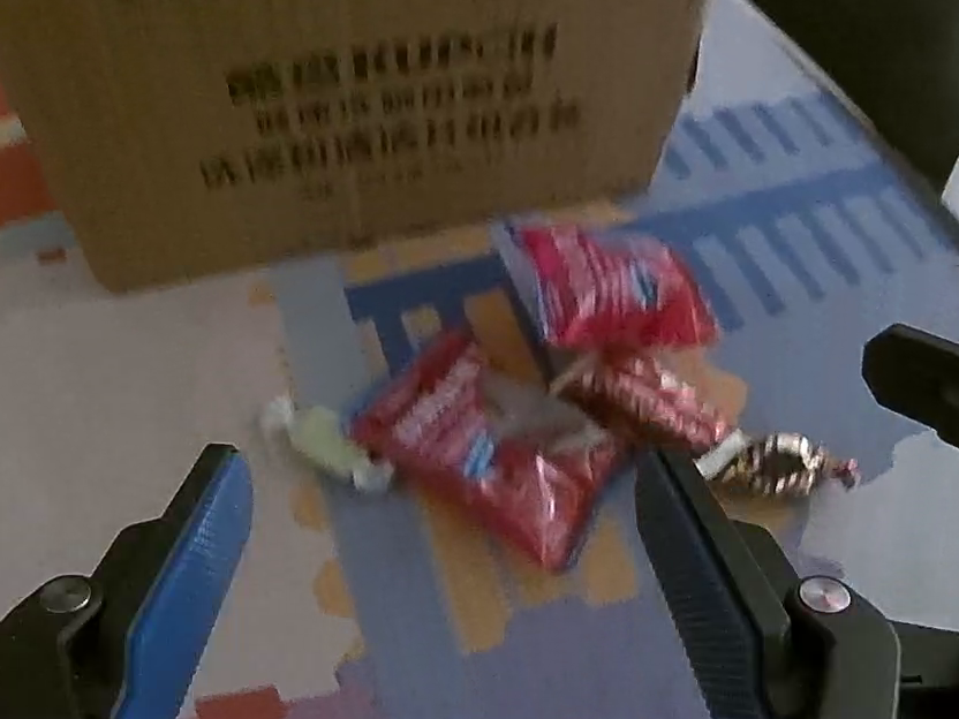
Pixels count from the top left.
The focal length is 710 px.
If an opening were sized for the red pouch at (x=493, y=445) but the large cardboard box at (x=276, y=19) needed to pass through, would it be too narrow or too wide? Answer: Too narrow
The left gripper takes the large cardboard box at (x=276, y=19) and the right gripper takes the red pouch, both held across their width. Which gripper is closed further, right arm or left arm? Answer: Right arm
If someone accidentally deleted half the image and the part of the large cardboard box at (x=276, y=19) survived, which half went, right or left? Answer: Right
